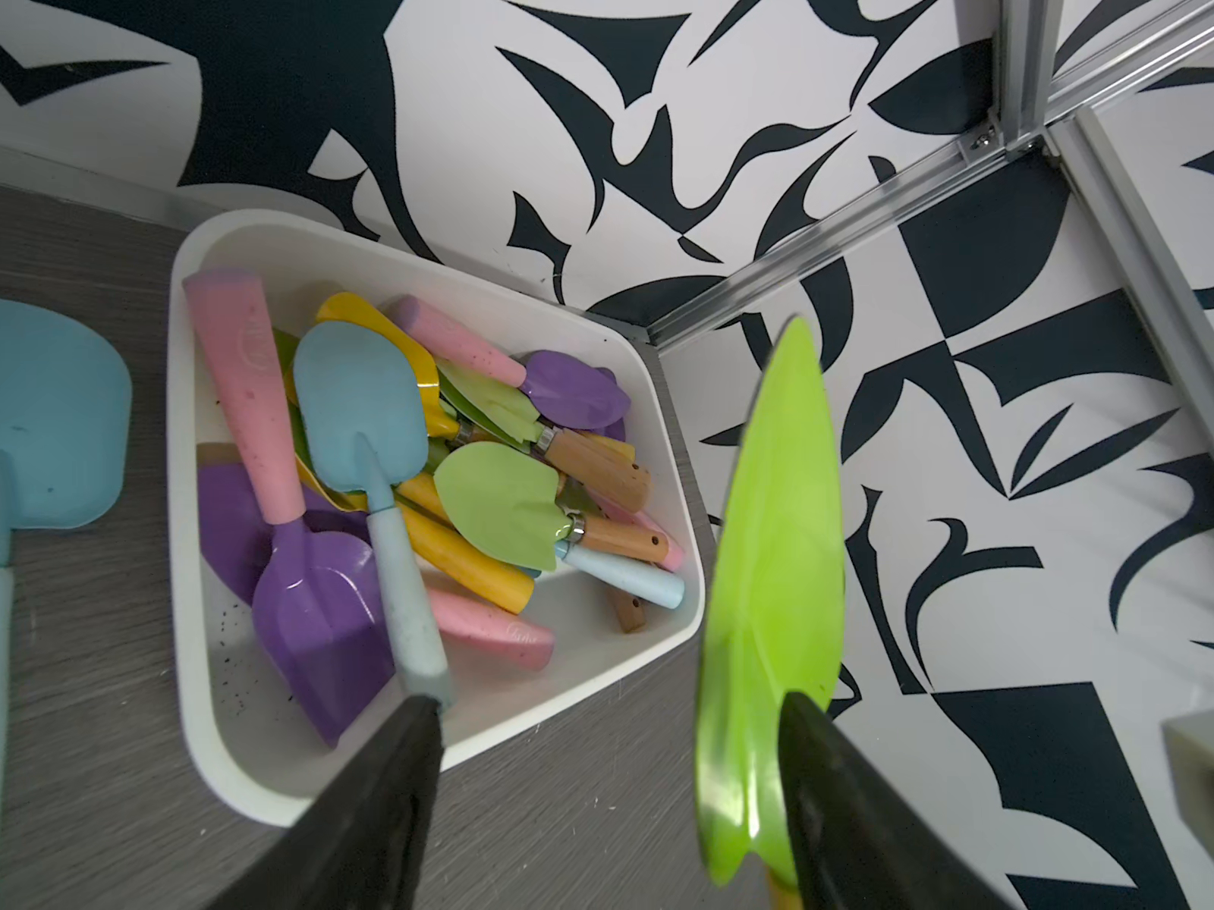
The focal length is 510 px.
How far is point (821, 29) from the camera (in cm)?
34.8
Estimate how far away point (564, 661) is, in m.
0.339
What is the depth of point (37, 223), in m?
0.231
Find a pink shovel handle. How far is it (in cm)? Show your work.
Pixel: (225, 305)
Edges: (219, 269), (280, 524)
Size in pixels = sqrt((280 - 219)**2 + (524 - 269)**2) = 262 px
Actual size ~ 10.3 cm
Depth = focal length * actual size / size in pixels = 510 * 10.3 / 262 = 20.0 cm
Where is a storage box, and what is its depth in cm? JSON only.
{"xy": [312, 260], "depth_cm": 26.5}
